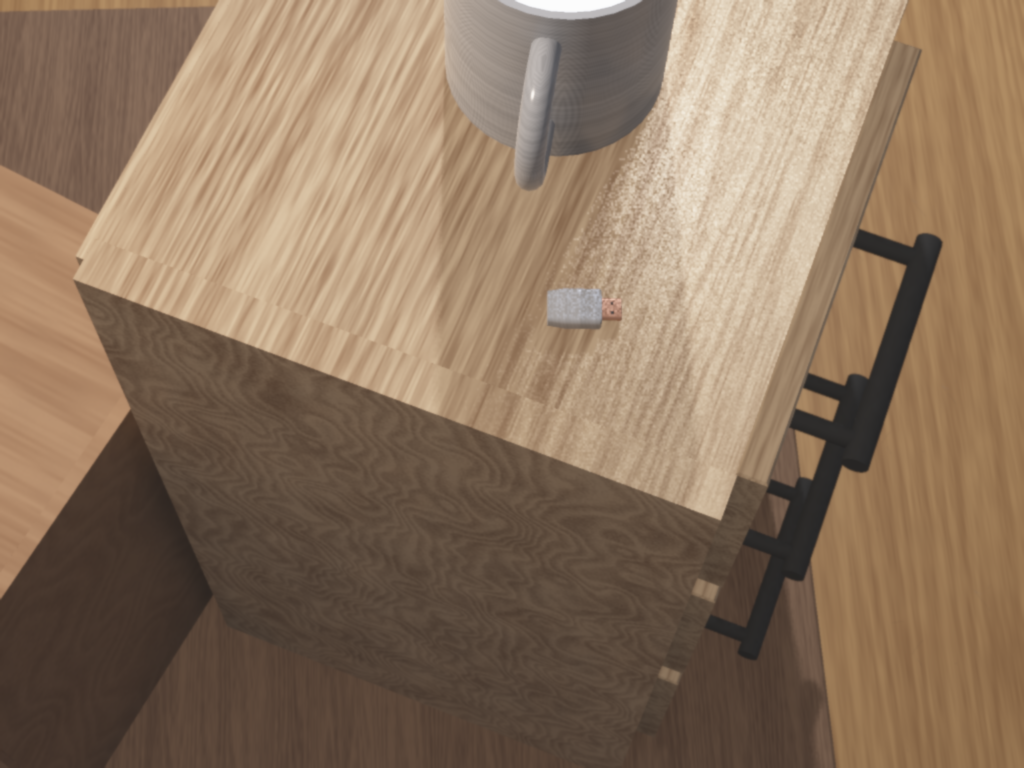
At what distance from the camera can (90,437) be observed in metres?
0.748

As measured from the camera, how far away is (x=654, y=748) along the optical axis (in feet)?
3.193

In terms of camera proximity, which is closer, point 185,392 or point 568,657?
point 185,392

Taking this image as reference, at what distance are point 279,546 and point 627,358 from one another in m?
0.268

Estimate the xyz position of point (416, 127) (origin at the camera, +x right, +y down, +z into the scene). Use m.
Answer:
(-0.035, -0.093, 0.631)

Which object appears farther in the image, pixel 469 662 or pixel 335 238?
pixel 469 662

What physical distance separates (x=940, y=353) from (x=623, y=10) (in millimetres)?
1302

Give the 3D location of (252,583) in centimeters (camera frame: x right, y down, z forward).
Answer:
(-13.2, 10.1, 88.5)

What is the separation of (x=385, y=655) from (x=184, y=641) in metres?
0.143

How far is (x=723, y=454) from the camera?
1.910 ft

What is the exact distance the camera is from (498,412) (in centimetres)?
58.6

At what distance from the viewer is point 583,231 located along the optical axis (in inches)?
24.22

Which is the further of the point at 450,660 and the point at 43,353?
the point at 450,660

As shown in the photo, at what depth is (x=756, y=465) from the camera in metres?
0.601

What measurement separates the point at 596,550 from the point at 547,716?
0.276 metres

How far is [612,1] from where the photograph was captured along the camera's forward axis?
2.134 feet

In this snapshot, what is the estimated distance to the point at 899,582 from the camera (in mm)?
1688

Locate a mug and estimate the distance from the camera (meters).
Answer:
[565,53], 0.569 meters
